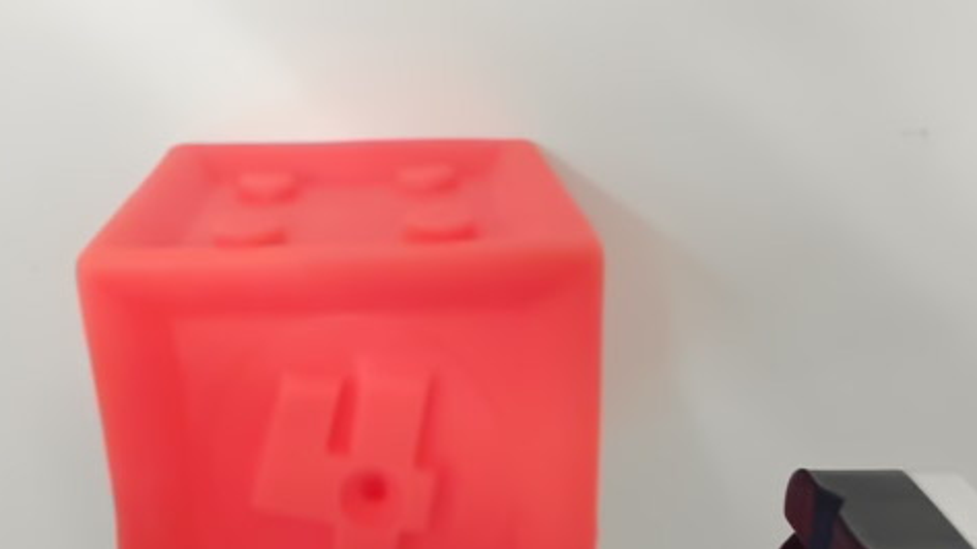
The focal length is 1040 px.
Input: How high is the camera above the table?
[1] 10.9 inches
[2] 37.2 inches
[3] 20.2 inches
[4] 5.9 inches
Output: [4]
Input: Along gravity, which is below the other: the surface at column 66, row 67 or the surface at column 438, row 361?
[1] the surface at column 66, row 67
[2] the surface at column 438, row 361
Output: [1]
